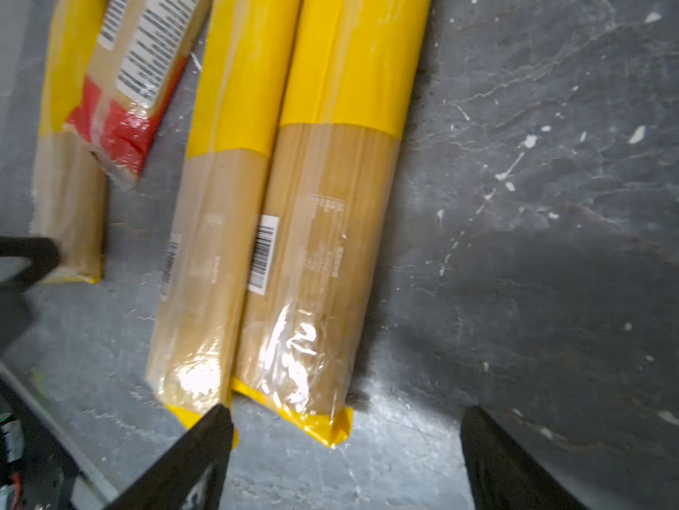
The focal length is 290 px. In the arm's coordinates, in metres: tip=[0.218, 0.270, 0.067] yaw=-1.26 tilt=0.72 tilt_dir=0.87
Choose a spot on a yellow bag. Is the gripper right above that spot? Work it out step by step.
Yellow bag: at (358, 46)
Spot straight below the gripper: (393, 372)
Error right in the image ≈ -0.005 m
Error up in the image ≈ 0.149 m
Image right, in the arm's axes = (cos(yaw), sin(yaw)) = (cos(-1.26), sin(-1.26)) = (0.306, -0.952)
Image up, in the arm's axes = (-sin(yaw), cos(yaw)) = (0.952, 0.306)
Move = error right × image right + error up × image up = -0.005 × (0.306, -0.952) + 0.149 × (0.952, 0.306) = (0.140, 0.050) m
Goal = tip + move = (0.218, 0.270) + (0.140, 0.050) = (0.358, 0.320) m
Distance to move = √(0.140² + 0.050²) = 0.149 m
Lined up (within 0.02 m)? 0.149 ≥ 0.02, so no
